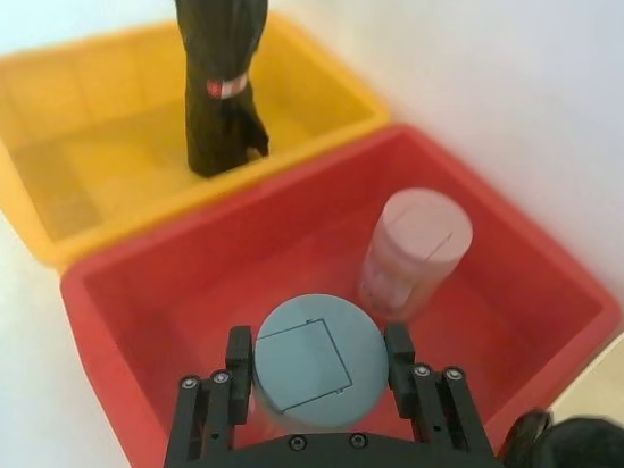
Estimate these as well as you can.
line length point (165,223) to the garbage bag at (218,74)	0.097 meters
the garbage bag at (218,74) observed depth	0.263 meters
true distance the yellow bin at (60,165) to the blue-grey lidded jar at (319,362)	0.275 meters
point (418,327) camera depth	0.290 meters
